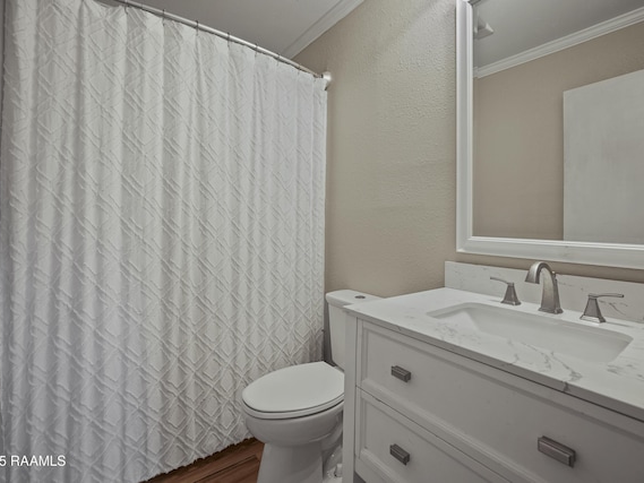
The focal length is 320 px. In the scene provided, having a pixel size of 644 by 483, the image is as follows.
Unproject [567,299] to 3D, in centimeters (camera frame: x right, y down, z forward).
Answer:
(75, 18, 96)

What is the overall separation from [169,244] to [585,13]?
1687 mm

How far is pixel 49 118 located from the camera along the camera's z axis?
114 centimetres

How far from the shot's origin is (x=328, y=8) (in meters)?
1.82

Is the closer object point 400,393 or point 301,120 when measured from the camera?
point 400,393

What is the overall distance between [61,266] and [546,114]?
177cm

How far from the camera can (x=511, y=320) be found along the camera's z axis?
3.22 feet

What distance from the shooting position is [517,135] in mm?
1108

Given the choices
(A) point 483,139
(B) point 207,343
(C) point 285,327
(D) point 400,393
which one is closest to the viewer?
(D) point 400,393

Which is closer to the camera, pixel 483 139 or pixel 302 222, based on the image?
pixel 483 139

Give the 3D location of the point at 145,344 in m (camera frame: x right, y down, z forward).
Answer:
(-0.73, 0.43, 1.34)

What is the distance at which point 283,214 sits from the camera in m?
1.73

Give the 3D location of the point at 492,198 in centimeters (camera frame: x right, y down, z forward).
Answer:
(64, -16, 117)

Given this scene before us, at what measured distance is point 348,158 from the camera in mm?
1820

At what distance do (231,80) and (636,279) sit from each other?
5.60ft

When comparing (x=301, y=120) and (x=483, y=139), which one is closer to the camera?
(x=483, y=139)

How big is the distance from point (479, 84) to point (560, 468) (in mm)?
1215

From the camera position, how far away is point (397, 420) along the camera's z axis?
0.79 metres

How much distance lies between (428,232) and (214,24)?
1.85m

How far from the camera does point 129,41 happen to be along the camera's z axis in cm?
128

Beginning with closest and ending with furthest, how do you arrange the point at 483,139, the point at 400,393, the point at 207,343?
the point at 400,393 < the point at 483,139 < the point at 207,343

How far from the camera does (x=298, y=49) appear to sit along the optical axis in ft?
7.20

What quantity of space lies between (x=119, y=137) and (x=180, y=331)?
841 millimetres
